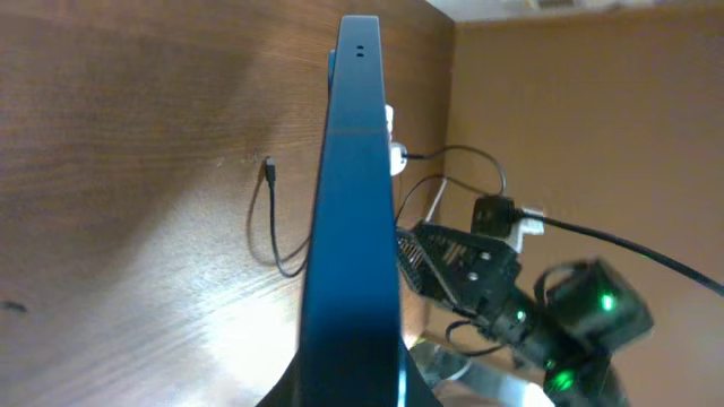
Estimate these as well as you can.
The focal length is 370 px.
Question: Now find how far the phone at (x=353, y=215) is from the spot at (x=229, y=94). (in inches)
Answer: My estimate is 13 in.

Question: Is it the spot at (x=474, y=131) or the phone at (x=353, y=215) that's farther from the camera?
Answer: the spot at (x=474, y=131)

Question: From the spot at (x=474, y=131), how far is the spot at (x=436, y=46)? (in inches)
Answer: Roughly 9 in.

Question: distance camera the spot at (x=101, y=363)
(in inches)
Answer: Its depth is about 11 in.

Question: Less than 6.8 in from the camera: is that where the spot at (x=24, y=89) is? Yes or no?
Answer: No

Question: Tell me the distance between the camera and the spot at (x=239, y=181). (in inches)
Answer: Estimated at 15 in.

